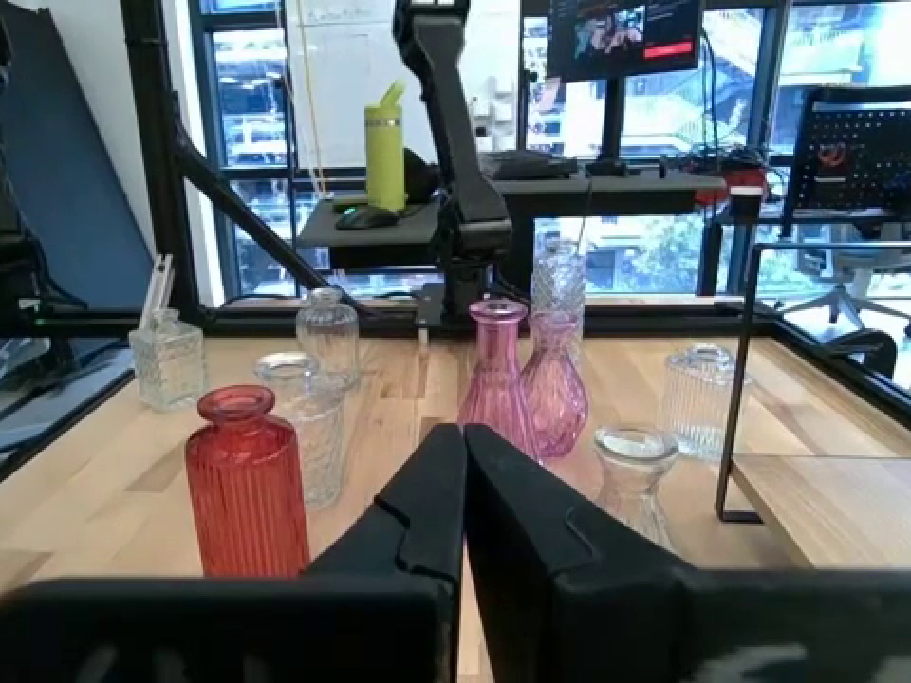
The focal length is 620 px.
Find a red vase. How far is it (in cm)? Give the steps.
Pixel: (240, 454)
Edge pixels: (191, 489), (298, 477)
Span in the image = √((298 - 191)² + (489 - 477)²) = 108 px
Real span ≈ 4.8 cm
Depth = focal length · real span / span in the image = 620 · 4.8 / 108 = 27.6 cm
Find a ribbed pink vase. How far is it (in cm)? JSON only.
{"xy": [494, 405], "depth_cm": 38.4}
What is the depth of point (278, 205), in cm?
354.9
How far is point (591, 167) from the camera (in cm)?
127.4
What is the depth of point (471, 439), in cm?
9.6
